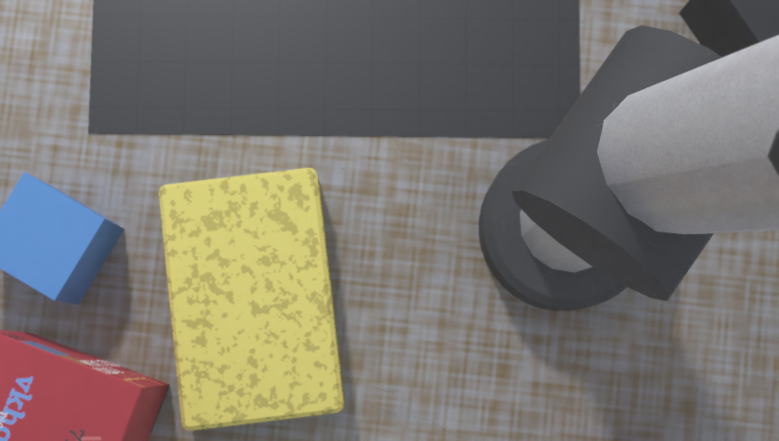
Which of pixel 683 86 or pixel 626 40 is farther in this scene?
pixel 626 40

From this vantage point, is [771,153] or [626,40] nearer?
[771,153]

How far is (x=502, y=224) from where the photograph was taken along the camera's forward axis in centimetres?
55.5

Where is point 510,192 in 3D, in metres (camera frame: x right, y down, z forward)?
(0.056, -0.013, 0.557)

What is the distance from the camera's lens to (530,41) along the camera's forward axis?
60.0 centimetres

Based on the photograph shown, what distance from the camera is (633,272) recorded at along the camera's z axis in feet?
1.255

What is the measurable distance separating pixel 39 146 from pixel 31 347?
0.395 ft

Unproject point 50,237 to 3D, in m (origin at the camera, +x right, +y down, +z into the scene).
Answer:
(-0.153, 0.008, 0.546)

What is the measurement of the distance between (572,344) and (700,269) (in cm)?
7.3

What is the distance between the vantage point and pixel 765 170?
259 mm

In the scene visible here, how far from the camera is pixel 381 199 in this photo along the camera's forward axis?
0.592 m

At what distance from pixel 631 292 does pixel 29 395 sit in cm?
28.4

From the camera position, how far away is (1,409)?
515 millimetres

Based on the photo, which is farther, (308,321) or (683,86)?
(308,321)

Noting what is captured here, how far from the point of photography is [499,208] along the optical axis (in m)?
0.556

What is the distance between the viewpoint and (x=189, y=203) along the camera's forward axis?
562 mm

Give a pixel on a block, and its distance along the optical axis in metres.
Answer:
(53, 240), 0.546 metres

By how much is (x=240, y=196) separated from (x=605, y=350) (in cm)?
19.1
